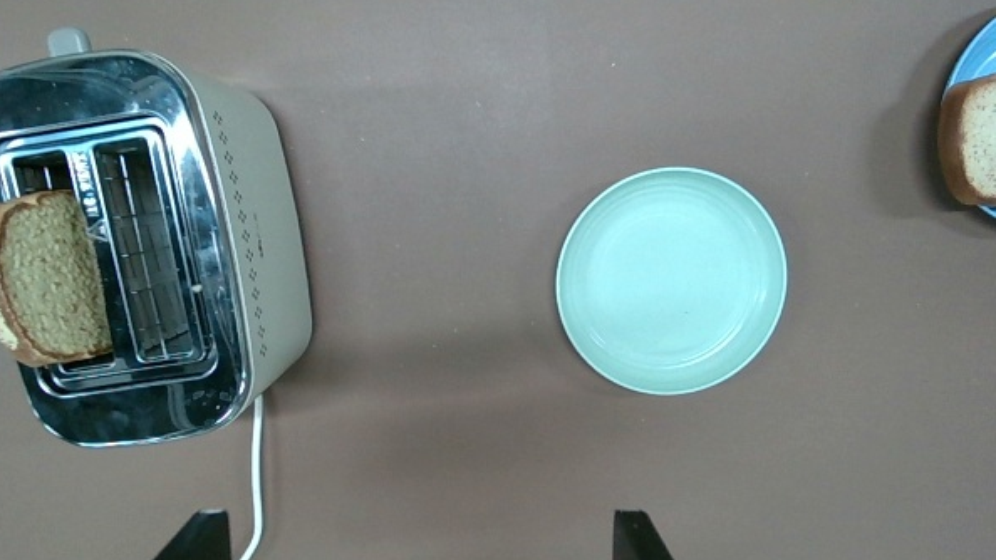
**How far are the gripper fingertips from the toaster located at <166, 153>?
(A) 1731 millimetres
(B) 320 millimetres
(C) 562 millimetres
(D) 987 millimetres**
B

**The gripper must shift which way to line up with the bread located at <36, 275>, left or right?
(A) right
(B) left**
B

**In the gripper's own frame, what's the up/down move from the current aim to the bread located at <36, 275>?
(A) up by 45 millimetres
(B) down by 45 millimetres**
A

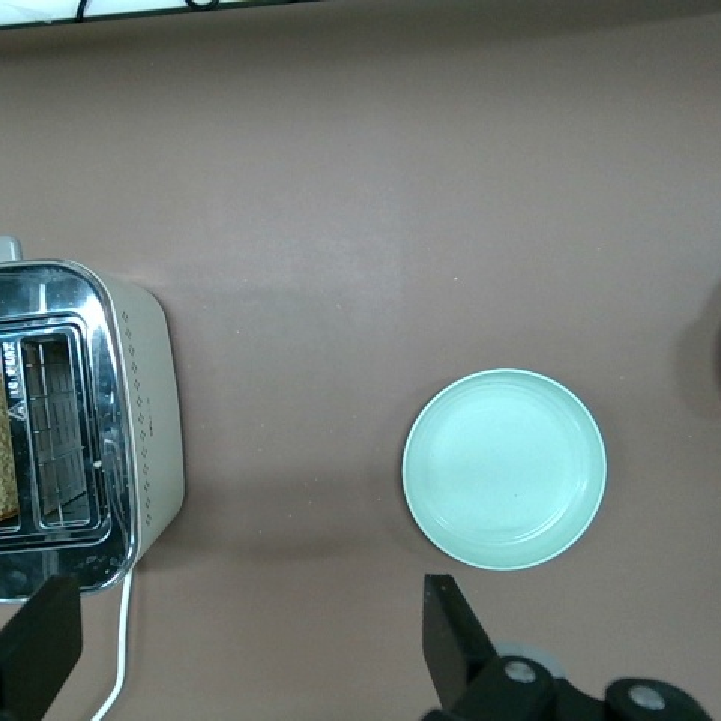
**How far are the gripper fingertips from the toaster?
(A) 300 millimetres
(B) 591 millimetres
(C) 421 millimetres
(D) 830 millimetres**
A

